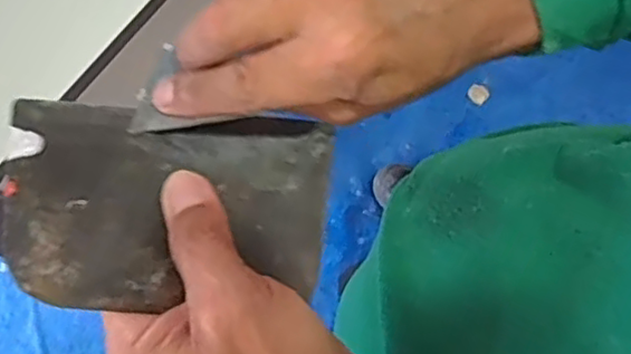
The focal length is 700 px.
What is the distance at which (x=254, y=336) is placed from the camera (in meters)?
0.256

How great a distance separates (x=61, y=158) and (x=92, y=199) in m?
0.026

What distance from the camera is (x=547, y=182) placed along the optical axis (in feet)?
1.144

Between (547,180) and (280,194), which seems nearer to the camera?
(280,194)

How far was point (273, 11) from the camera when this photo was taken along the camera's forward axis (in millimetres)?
273

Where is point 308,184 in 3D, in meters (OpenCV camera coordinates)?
(-0.003, 0.003, 0.323)

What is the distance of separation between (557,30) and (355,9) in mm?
108

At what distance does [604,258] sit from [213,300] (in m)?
0.151

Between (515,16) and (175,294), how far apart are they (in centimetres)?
19.1

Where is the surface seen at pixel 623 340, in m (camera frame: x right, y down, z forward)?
(0.106, 0.056, 0.254)

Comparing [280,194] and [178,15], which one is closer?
[280,194]

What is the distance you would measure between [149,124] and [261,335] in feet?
0.373

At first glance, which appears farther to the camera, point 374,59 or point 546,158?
point 546,158

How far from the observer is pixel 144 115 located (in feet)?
1.040

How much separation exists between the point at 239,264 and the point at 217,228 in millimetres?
19

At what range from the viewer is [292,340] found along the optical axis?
0.261m

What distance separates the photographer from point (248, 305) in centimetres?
25.8

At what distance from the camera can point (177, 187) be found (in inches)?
11.59

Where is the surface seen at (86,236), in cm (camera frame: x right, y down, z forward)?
(-9.1, 2.3, 27.7)

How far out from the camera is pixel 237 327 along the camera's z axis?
25.6 centimetres

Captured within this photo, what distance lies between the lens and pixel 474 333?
31.9cm

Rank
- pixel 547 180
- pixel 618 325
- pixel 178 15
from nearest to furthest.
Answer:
1. pixel 618 325
2. pixel 547 180
3. pixel 178 15

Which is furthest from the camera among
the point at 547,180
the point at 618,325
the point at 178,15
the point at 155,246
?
the point at 178,15
